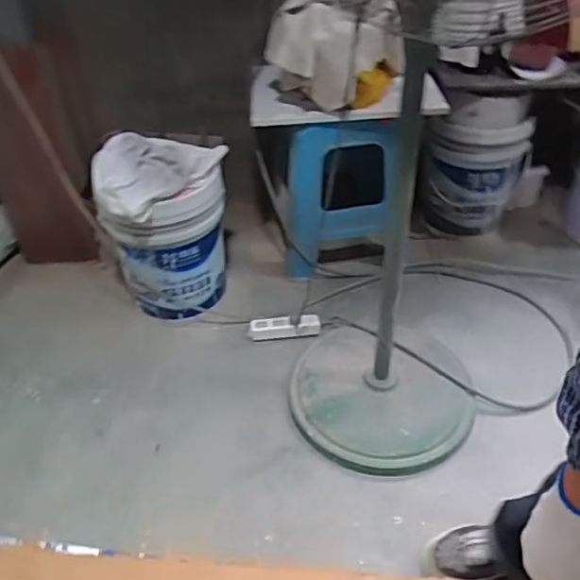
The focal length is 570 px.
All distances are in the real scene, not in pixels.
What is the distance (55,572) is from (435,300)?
102.6 cm

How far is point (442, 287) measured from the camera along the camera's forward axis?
1482 mm

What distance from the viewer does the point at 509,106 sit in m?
1.300

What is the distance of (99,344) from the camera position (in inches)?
55.47

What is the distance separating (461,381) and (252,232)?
26.88 inches

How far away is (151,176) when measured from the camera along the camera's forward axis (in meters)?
1.139

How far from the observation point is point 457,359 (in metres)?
1.329

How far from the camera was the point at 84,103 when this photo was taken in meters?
1.442

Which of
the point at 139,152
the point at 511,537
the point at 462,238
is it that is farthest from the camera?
the point at 462,238

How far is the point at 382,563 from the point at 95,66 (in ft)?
4.191

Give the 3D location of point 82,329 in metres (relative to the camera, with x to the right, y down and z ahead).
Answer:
(-0.522, 0.099, 1.428)

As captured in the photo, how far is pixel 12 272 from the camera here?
148.2 cm

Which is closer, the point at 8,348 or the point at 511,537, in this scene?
the point at 511,537

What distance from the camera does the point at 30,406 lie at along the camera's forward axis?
1.233 meters

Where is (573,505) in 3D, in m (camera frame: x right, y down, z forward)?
(0.229, 0.174, 0.456)

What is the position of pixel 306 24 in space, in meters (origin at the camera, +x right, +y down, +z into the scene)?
(0.031, -0.504, 1.073)

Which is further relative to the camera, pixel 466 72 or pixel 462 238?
pixel 462 238

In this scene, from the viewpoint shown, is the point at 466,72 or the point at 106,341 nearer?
the point at 466,72

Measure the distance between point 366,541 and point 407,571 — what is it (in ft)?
0.287

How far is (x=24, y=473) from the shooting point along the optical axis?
113.4 centimetres

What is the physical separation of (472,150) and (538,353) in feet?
1.664

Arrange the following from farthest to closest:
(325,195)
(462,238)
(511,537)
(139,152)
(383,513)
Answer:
(462,238), (325,195), (139,152), (383,513), (511,537)

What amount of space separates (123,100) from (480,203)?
3.163 ft
